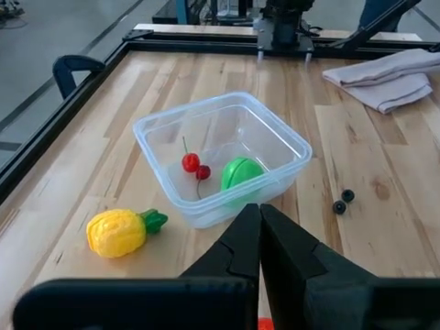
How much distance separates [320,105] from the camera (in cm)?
51.8

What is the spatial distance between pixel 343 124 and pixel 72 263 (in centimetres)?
42.5

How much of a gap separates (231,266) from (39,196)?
39.3 centimetres

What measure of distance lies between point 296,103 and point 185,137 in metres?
0.215

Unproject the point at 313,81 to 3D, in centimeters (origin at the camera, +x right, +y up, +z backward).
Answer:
(18.7, 16.5, -58.1)

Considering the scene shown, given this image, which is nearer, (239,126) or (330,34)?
(239,126)

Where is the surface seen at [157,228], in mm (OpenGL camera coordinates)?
(-68, -68, -326)

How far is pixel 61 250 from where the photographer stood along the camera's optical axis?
0.323m

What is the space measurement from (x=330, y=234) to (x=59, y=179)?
1.145ft

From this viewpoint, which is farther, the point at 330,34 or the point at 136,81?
the point at 330,34

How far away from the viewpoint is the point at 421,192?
0.363 meters

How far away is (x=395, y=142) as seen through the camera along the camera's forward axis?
43.7cm

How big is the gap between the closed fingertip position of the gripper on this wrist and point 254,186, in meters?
0.192

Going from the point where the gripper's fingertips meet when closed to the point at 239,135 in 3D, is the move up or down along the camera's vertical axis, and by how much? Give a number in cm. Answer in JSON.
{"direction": "up", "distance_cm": 6.6}

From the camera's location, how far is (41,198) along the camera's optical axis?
14.95 inches

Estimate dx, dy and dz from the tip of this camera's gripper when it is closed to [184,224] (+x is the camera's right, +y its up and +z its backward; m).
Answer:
(-0.057, -0.048, -0.234)

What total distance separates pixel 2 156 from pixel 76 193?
1943mm

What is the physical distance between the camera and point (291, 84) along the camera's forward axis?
578 millimetres

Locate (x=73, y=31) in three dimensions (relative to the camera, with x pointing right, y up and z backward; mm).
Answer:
(-1716, 1571, -3586)

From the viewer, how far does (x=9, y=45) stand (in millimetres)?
3322

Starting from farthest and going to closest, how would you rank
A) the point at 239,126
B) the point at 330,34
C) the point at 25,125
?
the point at 25,125 > the point at 330,34 > the point at 239,126

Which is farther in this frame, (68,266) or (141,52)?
(141,52)

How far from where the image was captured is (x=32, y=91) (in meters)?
2.548

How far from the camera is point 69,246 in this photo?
0.327 meters

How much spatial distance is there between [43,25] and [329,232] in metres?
4.464

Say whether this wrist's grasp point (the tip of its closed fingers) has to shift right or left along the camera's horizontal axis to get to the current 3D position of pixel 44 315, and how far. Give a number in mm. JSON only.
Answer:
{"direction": "left", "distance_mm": 38}

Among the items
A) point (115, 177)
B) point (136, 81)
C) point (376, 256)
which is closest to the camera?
point (376, 256)
